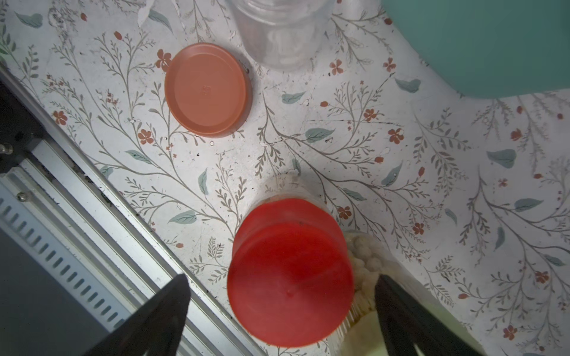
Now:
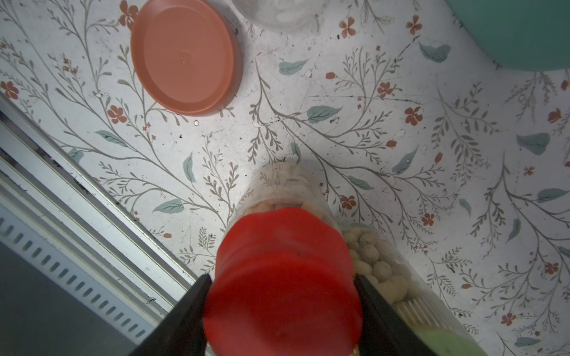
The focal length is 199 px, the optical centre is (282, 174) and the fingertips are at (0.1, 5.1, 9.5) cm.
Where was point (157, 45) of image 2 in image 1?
[185, 81]
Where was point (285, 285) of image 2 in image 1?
[292, 246]
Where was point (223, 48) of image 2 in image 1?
[238, 83]
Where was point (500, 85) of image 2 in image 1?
[465, 110]
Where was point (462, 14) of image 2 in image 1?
[426, 57]
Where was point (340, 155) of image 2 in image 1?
[335, 169]
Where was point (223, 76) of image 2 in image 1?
[236, 105]
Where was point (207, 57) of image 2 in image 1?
[224, 90]
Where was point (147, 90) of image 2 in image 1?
[174, 115]
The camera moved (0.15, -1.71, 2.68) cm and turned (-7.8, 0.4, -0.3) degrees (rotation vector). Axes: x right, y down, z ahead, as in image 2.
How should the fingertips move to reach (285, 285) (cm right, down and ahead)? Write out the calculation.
In image 1: (292, 246)
Lens distortion: small
Corrected for the turn = (292, 246) rotated by (7.8, -0.4, 0.3) degrees = (290, 217)
Shift in y = 217 − 285 = -68 px
Pixels from centre = 217 − 174 = 43 px
Depth = (focal length × move down − pixels from centre × move ahead) ÷ shift = (199 × (-1.71) − 43 × 2.68) ÷ (-68) = (-340.29 − 115.24) ÷ (-68) = -455.53 ÷ (-68) = 6.7 cm
Right of the camera ≈ 0.1 cm
Down from the camera ≈ 3.5 cm
From the fingertips = (right, down, depth) − fingertips = (0.1, 3.5, 6.7) − (0.1, 5.1, 9.5) = (0.0, -1.6, -2.8) cm
Would closing now pinch that exact spot? no
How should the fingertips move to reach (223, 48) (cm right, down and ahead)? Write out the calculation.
In image 1: (238, 83)
Lens distortion: small
Corrected for the turn = (238, 83) rotated by (7.8, -0.4, 0.3) degrees = (234, 47)
Shift in x = 234 − 223 = 11 px
Pixels from centre = 234 − 282 = -48 px
Depth = (focal length × move right − pixels from centre × move ahead) ÷ shift = (199 × 0.15 − (-48) × 2.68) ÷ 11 = (29.85 − (-128.64)) ÷ 11 = 158.49 ÷ 11 = 14.4 cm
Right of the camera ≈ -4.3 cm
Down from the camera ≈ -8.5 cm
From the fingertips = (right, down, depth) − fingertips = (-4.3, -8.5, 14.4) − (0.1, 5.1, 9.5) = (-4.4, -13.6, 4.9) cm
Would closing now pinch that exact spot? no
